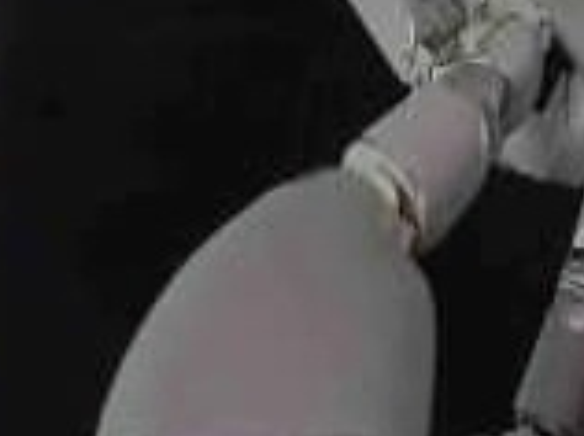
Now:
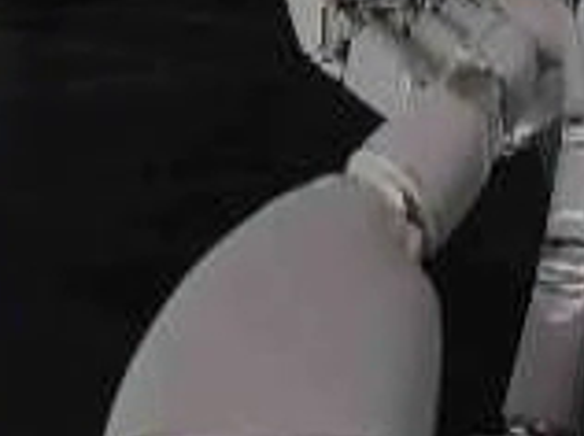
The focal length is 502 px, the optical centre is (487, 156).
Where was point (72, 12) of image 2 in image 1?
out of view
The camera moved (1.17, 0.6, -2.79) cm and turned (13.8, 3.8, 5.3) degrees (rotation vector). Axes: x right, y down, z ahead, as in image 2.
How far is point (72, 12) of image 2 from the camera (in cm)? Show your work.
Same point in image 1: out of view, so can't triangulate
Depth by eye ~ 111.1 cm
